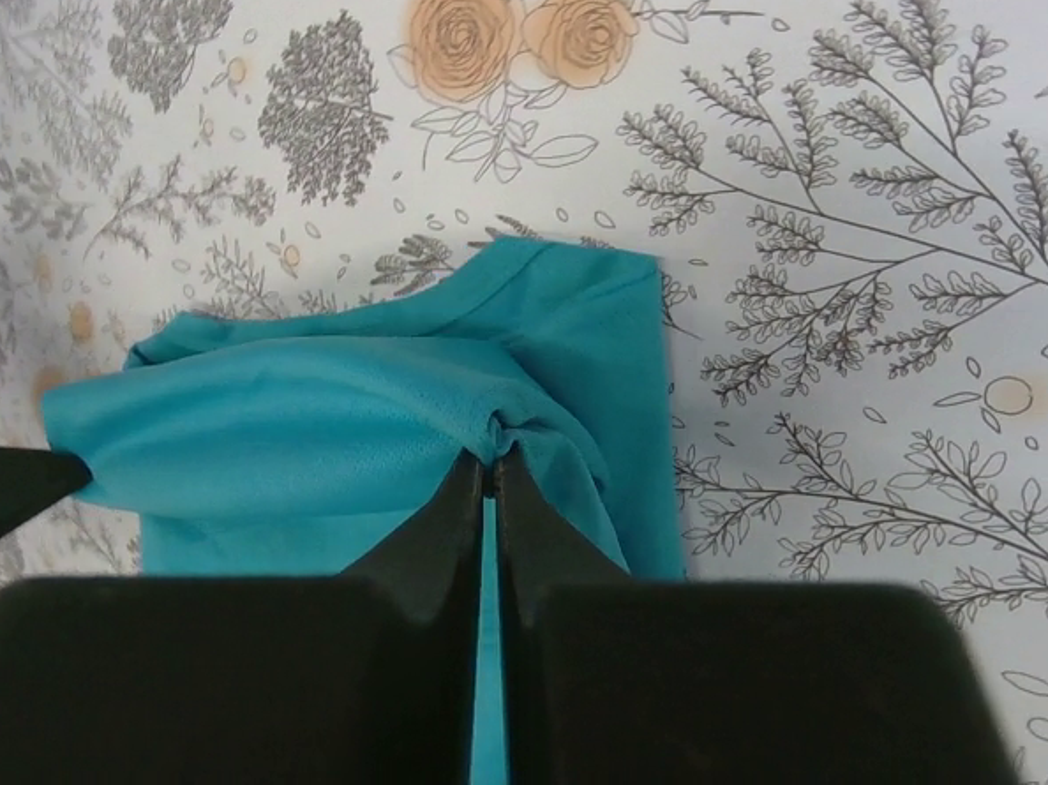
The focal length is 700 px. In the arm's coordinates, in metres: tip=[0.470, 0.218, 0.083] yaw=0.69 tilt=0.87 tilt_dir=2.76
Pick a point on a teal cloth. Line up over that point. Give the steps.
Teal cloth: pixel (270, 445)
Spot straight below the gripper: (587, 414)
Gap right in the image ≈ -0.079 m
Gap up in the image ≈ -0.010 m
Image right, in the arm's axes = (cos(yaw), sin(yaw)) = (cos(0.69), sin(0.69)) = (0.771, 0.637)
Image up, in the arm's axes = (-sin(yaw), cos(yaw)) = (-0.637, 0.771)
Move = gap right × image right + gap up × image up = -0.079 × (0.771, 0.637) + (-0.010) × (-0.637, 0.771) = (-0.055, -0.058) m
Target = tip + move = (0.470, 0.218) + (-0.055, -0.058) = (0.415, 0.160) m
Distance to move = √((-0.055)² + (-0.058)²) = 0.080 m
Lined up already (within 0.02 m)? 0.080 ≥ 0.02, so no
